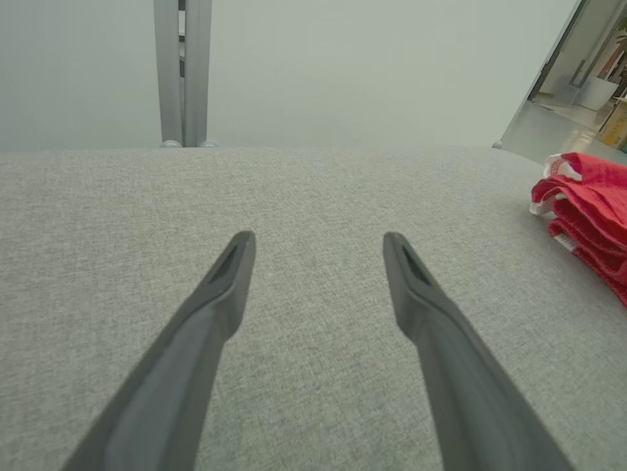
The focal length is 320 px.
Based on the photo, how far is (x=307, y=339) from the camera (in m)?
0.15

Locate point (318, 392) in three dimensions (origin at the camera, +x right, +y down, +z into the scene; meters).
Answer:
(0.002, 0.063, 0.130)

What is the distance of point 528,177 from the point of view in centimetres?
41.0

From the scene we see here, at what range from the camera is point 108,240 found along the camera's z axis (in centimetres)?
16.7

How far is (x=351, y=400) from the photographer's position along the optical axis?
13.0 cm

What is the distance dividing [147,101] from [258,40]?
0.20m

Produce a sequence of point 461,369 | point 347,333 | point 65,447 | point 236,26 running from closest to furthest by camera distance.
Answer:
point 461,369, point 65,447, point 347,333, point 236,26

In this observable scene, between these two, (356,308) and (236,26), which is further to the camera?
(236,26)

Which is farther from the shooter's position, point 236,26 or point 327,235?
point 236,26

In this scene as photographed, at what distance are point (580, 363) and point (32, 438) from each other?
0.25 m

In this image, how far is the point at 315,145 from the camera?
27.80 inches

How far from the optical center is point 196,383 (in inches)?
2.55

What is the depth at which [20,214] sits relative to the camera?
16.9cm

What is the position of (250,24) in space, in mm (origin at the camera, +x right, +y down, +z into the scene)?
(-100, -338, 492)

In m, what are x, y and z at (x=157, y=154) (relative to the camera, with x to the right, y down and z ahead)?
(-0.134, -0.070, 0.269)

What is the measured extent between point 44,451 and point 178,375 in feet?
0.26

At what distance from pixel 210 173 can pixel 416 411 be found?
21.1cm

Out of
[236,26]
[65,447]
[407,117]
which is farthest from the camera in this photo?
[407,117]

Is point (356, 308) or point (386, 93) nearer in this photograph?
point (356, 308)

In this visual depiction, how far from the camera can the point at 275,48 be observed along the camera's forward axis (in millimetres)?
534

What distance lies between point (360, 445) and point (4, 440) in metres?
0.12

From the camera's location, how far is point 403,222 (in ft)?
0.80

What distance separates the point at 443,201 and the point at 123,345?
0.26 meters
